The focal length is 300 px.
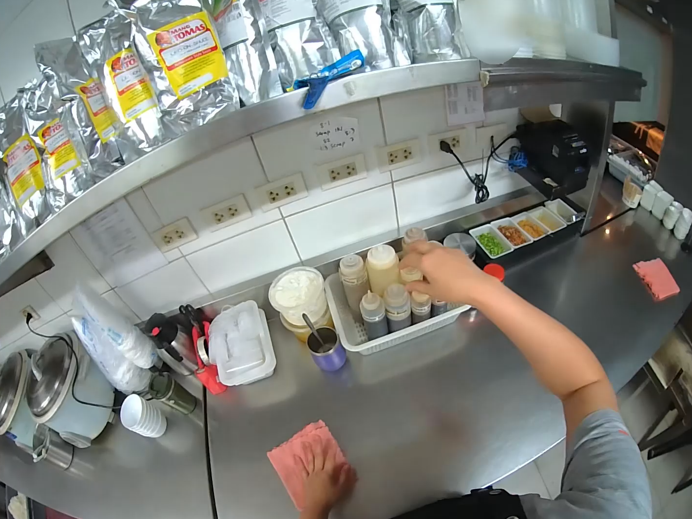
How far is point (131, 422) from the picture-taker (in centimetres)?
56.2

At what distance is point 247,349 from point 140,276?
1.324 feet

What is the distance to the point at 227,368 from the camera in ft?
2.308

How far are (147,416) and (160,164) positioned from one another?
686mm

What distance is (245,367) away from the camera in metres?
0.688

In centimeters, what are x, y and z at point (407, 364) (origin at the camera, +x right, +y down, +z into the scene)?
(17.2, 29.3, 78.9)

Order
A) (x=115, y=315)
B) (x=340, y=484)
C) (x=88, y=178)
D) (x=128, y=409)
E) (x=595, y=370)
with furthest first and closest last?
(x=115, y=315) → (x=128, y=409) → (x=340, y=484) → (x=88, y=178) → (x=595, y=370)

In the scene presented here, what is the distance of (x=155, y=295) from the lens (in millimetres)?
781

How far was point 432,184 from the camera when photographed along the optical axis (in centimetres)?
81.0

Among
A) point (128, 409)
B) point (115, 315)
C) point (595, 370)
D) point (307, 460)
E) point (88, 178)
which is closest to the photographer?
point (595, 370)

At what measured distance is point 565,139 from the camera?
0.584 m

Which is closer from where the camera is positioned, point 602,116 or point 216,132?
point 216,132

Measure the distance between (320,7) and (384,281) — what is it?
57.9 centimetres

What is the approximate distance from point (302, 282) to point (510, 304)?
538mm

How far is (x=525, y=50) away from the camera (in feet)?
1.149

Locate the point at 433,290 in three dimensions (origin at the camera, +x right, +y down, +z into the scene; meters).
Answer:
(0.125, 0.044, 0.413)

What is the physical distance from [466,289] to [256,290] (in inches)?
25.98

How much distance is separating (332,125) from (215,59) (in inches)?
15.13

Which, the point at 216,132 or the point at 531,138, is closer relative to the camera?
the point at 216,132

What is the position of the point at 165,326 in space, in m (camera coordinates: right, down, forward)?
(-0.514, 0.191, 0.729)

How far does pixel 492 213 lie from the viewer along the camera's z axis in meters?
0.910

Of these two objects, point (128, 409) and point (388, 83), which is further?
point (128, 409)

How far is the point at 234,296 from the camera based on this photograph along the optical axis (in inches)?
34.56
